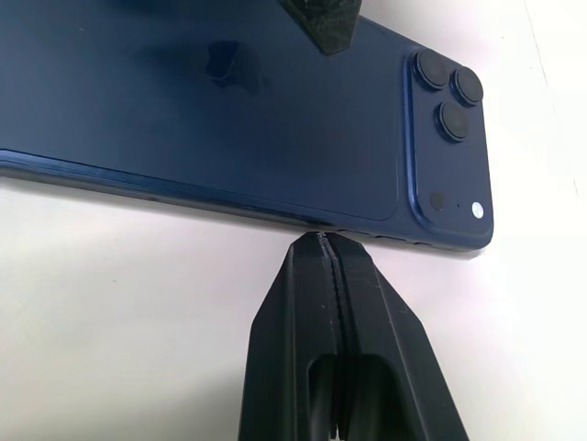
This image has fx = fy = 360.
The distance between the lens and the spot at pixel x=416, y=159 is 5 in.
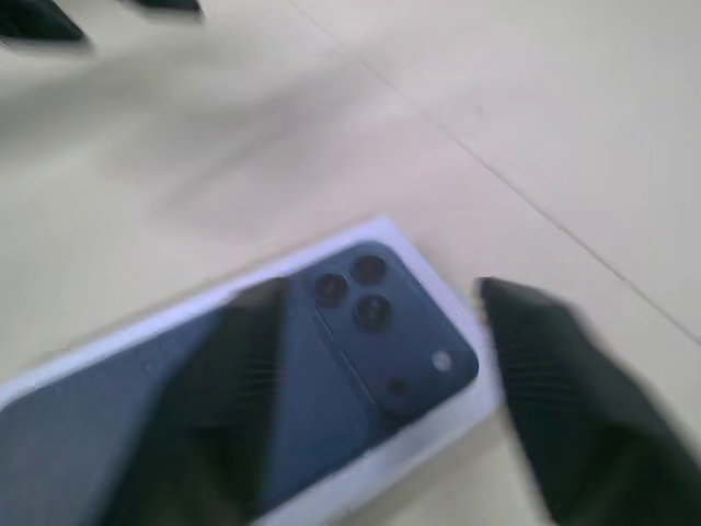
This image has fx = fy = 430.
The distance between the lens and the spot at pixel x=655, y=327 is 8 in.
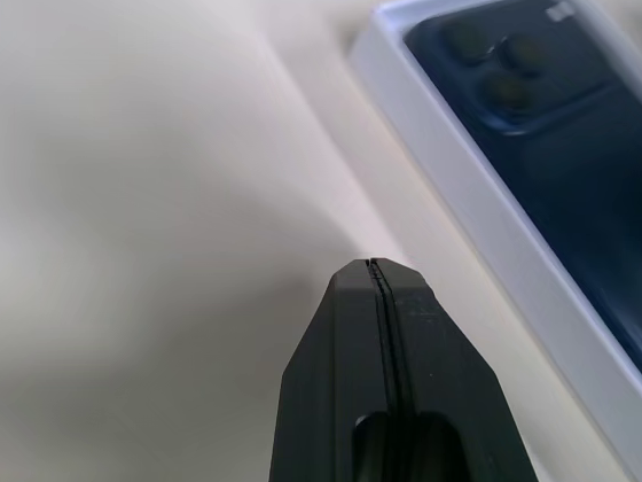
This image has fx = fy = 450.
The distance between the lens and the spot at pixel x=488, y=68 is 5 in.
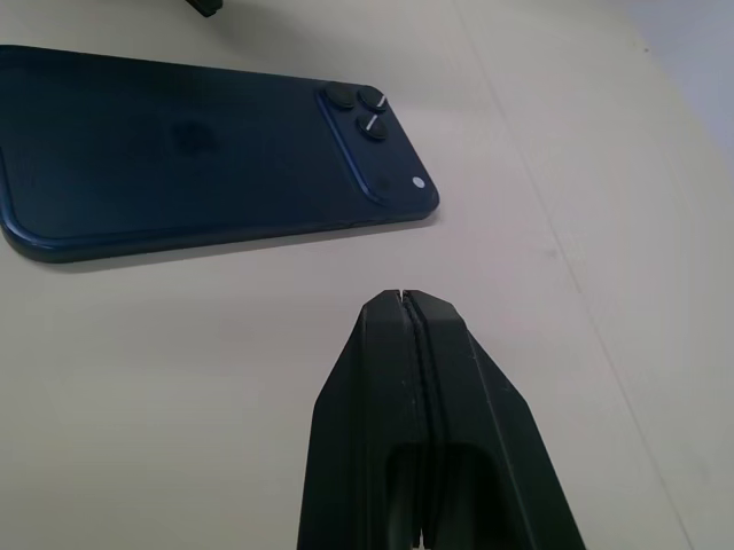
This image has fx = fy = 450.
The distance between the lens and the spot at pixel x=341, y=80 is 9 in.
